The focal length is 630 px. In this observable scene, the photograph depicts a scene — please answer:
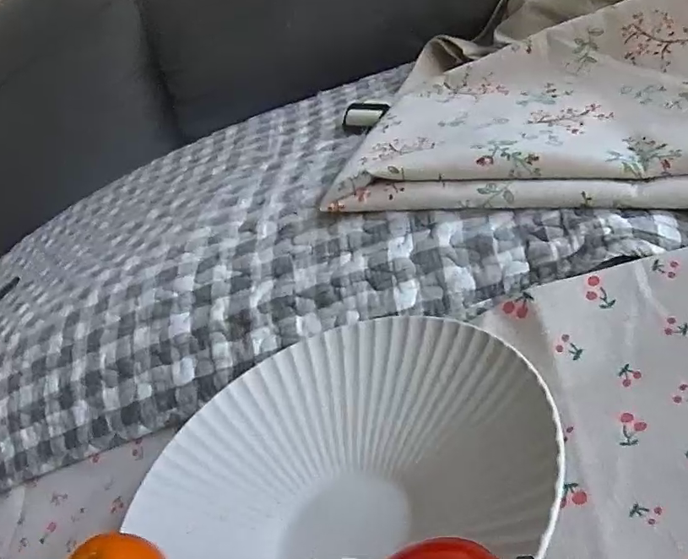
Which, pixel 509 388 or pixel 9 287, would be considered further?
pixel 9 287

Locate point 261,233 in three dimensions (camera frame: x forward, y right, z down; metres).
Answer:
(0.448, -0.059, -0.034)

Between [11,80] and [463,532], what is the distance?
101.4 centimetres

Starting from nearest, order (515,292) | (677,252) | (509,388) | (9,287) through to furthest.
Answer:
(509,388) → (677,252) → (515,292) → (9,287)

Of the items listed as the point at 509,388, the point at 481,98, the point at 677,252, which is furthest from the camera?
the point at 481,98

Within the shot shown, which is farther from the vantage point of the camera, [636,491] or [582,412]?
[582,412]

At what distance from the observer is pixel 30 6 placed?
0.895 metres

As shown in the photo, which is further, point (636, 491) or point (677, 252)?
point (677, 252)

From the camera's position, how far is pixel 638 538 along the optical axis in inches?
8.05

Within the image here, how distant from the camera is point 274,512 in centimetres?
29.2

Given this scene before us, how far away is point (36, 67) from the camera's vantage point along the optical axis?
896mm

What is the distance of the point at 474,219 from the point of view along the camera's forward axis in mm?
368

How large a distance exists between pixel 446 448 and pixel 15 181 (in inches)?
36.32

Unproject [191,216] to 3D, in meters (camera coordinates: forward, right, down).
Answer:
(0.539, -0.133, -0.058)

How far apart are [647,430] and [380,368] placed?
0.134 m

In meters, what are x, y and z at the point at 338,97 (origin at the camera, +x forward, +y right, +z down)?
(0.748, -0.011, -0.222)

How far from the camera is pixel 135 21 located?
87.0 centimetres

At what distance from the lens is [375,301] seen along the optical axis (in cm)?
35.9

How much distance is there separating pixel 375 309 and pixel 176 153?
1.916 ft

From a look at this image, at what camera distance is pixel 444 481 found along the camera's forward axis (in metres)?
0.256

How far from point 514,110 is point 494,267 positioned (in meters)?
0.156

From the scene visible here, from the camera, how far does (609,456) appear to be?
0.790ft

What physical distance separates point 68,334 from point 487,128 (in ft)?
1.116
